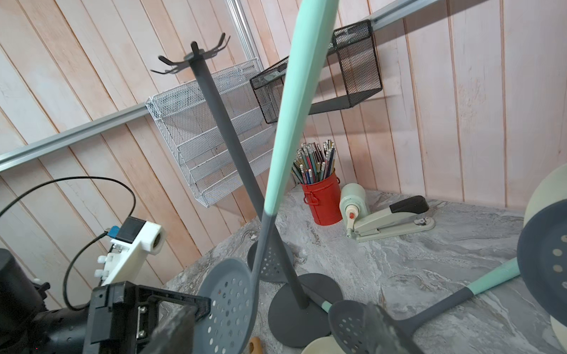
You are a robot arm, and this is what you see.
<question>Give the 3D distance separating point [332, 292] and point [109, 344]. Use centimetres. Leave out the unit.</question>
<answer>32.5</answer>
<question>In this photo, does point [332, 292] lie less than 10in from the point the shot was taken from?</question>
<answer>No.</answer>
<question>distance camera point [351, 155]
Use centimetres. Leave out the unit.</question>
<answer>73.4</answer>
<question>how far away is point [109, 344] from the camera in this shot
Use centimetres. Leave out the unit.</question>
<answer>21.9</answer>
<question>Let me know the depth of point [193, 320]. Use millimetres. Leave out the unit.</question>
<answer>90</answer>
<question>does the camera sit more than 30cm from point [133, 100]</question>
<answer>Yes.</answer>
